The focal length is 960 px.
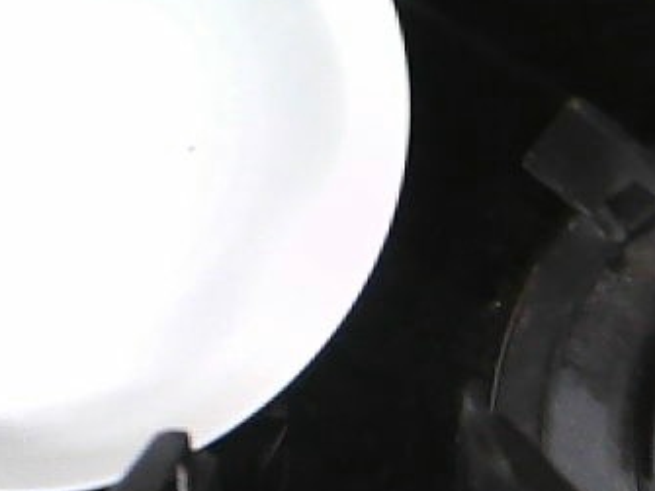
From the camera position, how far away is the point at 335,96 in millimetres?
232

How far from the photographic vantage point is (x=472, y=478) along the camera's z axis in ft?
0.331

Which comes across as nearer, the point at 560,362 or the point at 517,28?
the point at 560,362

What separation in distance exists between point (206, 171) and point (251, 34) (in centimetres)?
3.7

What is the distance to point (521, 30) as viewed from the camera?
0.257m

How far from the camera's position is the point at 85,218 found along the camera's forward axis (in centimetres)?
24.4

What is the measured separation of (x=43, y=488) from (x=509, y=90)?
0.152 metres

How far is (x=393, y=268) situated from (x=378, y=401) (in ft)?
0.111

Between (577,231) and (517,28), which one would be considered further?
(517,28)

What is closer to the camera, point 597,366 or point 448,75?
point 597,366

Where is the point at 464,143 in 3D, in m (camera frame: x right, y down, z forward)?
(0.036, -0.027, 0.252)

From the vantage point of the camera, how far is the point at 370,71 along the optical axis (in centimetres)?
23.1

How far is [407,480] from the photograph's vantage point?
240 millimetres

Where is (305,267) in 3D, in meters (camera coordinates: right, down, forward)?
(-0.005, 0.005, 0.230)

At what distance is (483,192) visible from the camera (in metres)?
0.250

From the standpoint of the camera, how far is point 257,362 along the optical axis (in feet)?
0.743

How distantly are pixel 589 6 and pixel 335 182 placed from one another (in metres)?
0.089

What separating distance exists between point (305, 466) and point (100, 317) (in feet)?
0.208

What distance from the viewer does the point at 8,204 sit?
0.246 metres

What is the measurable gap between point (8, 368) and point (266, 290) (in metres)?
0.068

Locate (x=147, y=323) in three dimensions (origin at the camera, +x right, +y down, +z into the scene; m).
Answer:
(-0.045, 0.020, 0.241)
